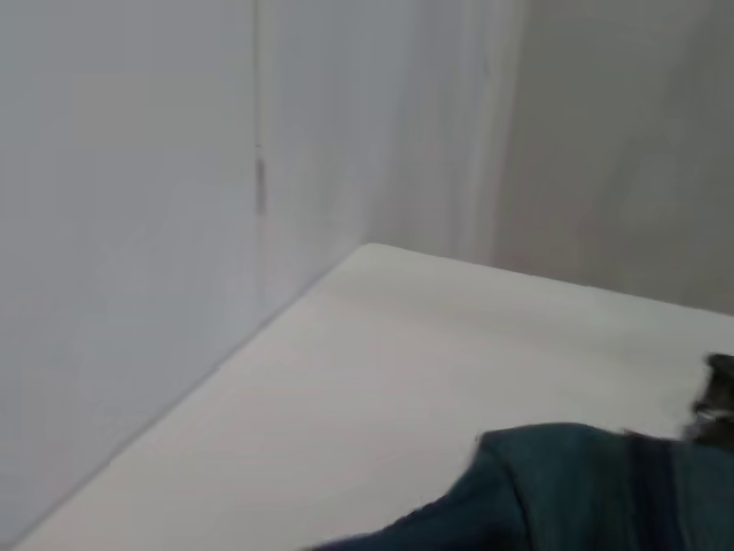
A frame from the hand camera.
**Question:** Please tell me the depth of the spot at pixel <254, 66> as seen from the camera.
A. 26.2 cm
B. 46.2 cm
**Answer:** B

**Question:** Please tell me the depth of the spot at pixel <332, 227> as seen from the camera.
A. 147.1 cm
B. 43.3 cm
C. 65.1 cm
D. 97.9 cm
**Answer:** C

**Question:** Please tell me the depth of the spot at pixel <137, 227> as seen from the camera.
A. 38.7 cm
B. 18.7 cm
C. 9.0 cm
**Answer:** A

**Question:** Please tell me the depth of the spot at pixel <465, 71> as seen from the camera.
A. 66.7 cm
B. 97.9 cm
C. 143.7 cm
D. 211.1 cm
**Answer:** B

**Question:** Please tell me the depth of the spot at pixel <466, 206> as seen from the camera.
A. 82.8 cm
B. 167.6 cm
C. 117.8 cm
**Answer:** C

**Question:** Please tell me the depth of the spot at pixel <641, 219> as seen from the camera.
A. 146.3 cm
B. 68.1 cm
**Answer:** A

